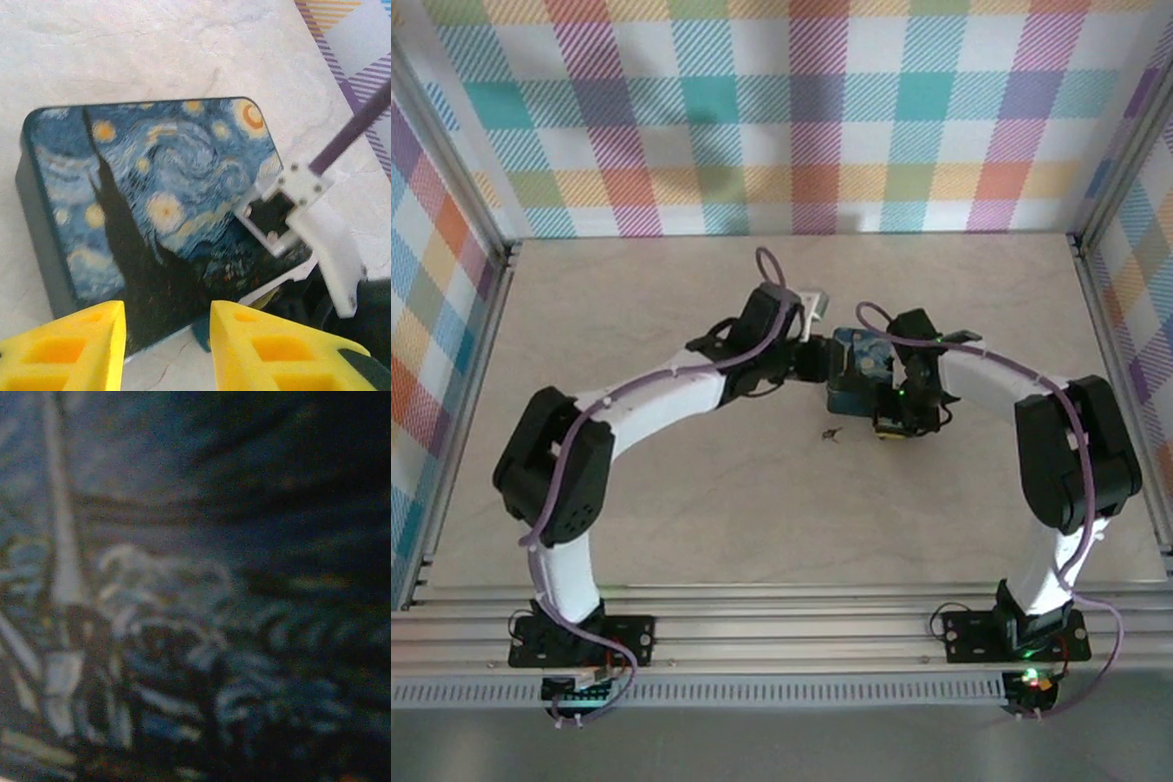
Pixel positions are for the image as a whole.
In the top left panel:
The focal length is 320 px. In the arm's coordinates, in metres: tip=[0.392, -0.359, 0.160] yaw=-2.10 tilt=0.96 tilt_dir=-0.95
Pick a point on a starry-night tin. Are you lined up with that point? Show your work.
Starry-night tin: at (154, 212)
Spot straight below the gripper: (59, 323)
Offset right in the image ≈ 0.027 m
Offset up in the image ≈ 0.055 m
Image right, in the arm's axes = (cos(yaw), sin(yaw)) = (cos(-2.10), sin(-2.10)) = (-0.505, -0.863)
Image up, in the arm's axes = (-sin(yaw), cos(yaw)) = (0.863, -0.505)
Move = offset right * image right + offset up * image up = 0.027 * (-0.505, -0.863) + 0.055 * (0.863, -0.505) = (0.034, -0.051) m
Target = tip + move = (0.392, -0.359) + (0.034, -0.051) = (0.426, -0.410) m
Distance to move = sqrt(0.034^2 + (-0.051)^2) = 0.061 m
Lined up (within 0.02 m)? 0.061 >= 0.02, so no
